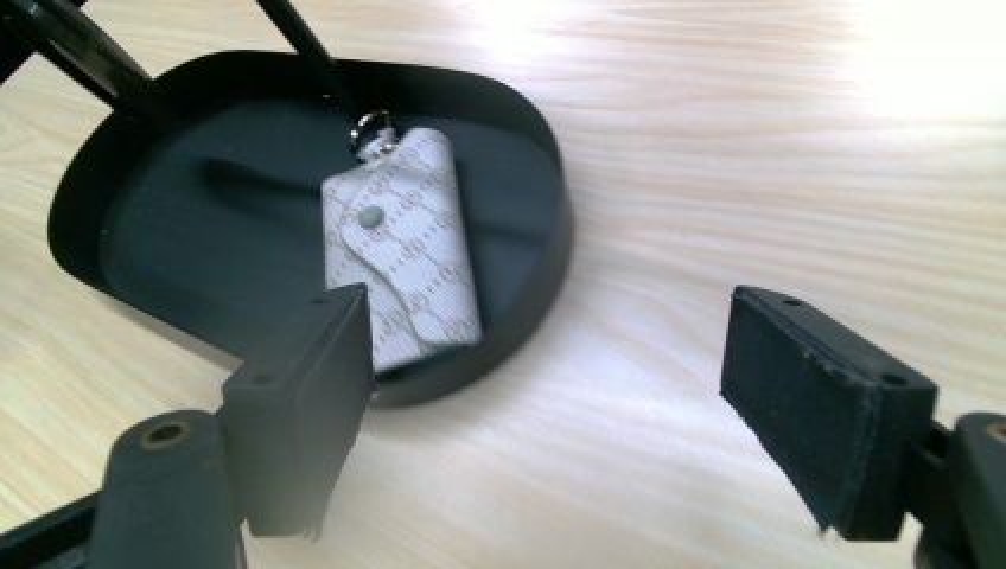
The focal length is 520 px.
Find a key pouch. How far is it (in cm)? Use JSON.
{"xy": [404, 238], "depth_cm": 20.3}
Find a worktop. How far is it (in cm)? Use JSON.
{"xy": [736, 155], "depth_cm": 21.2}
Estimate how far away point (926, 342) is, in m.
0.163
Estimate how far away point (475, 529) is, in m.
0.173
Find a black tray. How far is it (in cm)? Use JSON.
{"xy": [539, 297], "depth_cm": 18.9}
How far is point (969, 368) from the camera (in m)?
0.156
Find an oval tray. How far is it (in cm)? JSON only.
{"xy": [155, 226], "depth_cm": 29.3}
